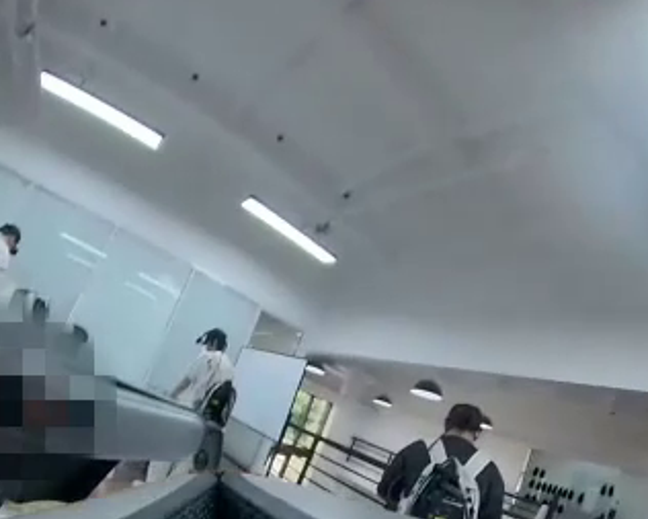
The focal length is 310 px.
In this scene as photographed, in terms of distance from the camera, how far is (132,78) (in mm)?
2813

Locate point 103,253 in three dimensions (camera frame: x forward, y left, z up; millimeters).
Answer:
(3060, 2521, 176)

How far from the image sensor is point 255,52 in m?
2.641

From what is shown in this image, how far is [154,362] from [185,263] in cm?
133.1

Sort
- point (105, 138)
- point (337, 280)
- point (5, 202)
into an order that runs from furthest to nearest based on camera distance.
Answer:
point (337, 280) → point (105, 138) → point (5, 202)

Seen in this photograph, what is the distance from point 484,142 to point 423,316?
78.62 inches

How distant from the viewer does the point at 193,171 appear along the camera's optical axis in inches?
156.27

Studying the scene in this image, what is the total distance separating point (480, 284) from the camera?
3599 millimetres

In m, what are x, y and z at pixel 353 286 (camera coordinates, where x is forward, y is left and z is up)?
(4.839, -0.452, -0.393)

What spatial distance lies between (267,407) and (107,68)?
4070mm

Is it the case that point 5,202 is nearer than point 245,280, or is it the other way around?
point 5,202

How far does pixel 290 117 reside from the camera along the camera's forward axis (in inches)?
127.01

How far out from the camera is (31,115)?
2.661 m

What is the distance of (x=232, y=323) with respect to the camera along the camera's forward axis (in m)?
4.019

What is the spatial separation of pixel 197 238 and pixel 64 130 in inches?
86.79

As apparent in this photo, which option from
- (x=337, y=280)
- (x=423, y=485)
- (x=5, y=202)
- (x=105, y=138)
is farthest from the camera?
(x=337, y=280)

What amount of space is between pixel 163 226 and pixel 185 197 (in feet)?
1.672

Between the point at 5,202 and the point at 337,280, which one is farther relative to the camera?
the point at 337,280

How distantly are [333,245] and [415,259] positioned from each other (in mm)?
1158

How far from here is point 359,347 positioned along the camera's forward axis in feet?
13.638

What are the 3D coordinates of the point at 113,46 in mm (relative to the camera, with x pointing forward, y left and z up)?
(2542, 1933, 2354)

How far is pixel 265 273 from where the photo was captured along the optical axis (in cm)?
447.2
